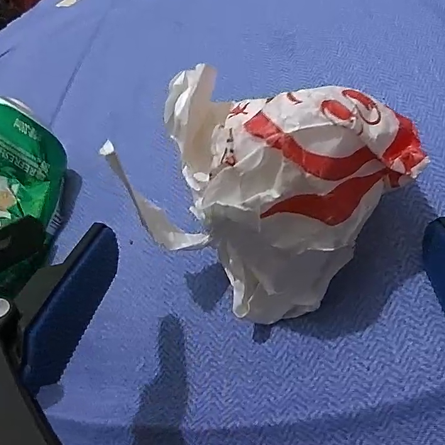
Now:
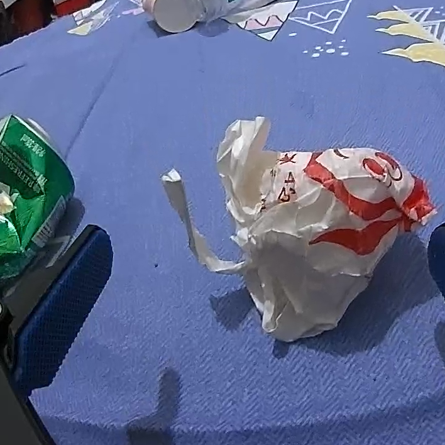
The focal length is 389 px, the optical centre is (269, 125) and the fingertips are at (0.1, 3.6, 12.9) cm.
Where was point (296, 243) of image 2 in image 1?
[246, 216]
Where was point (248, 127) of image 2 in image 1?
[192, 79]
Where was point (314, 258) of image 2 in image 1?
[271, 233]
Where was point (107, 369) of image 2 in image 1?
[88, 361]
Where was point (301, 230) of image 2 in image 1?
[247, 202]
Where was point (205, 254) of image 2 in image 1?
[165, 230]
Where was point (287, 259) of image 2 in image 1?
[244, 235]
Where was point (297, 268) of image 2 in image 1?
[258, 244]
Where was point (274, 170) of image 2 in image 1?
[223, 126]
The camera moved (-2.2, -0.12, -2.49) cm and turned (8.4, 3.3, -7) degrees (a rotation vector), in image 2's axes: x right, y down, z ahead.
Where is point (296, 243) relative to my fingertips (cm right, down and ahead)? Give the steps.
In image 1: (246, 216)
Lens distortion: small
Without the rotation = (246, 216) rotated by (-8.4, -3.3, 7) degrees = (207, 274)
Disparity in x = 207 - 296 = -89 px
Pixels from centre = 207 - 269 = -62 px
Depth = (focal length * move right - pixels from centre * move ahead) / disparity = (389 * (-2.2) - (-62) * (-2.49)) / (-89) = (-855.8 - 154.38) / (-89) = -1010.18 / (-89) = 11.4 cm
Right of the camera = (x - centre x) * depth / focal length = (296 - 269) * 11.4 / 389 = 0.8 cm
Down from the camera = (y - centre y) * depth / focal length = (243 - 125) * 11.4 / 389 = 3.5 cm
From the fingertips = (right, down, depth) - fingertips = (0.8, 3.5, 11.4) - (0.1, 3.6, 12.9) = (0.7, -0.1, -1.5) cm
If I closed now, would that point be between the fingertips? yes
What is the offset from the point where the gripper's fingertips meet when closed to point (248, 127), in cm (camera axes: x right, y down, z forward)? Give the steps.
In image 1: (192, 79)
Lens distortion: small
Without the rotation = (192, 79) rotated by (-8.4, -3.3, 7) degrees = (172, 125)
Disparity in x = 172 - 248 = -76 px
Pixels from centre = 172 - 269 = -97 px
Depth = (focal length * move right - pixels from centre * move ahead) / disparity = (389 * (-2.2) - (-97) * (-2.49)) / (-76) = (-855.8 - 241.53) / (-76) = -1097.33 / (-76) = 14.4 cm
Right of the camera = (x - centre x) * depth / focal length = (248 - 269) * 14.4 / 389 = -0.8 cm
Down from the camera = (y - centre y) * depth / focal length = (127 - 125) * 14.4 / 389 = 0.1 cm
From the fingertips = (right, down, depth) - fingertips = (-0.8, 0.1, 14.4) - (0.1, 3.6, 12.9) = (-0.9, -3.5, 1.5) cm
If I closed now, would that point be between the fingertips? no
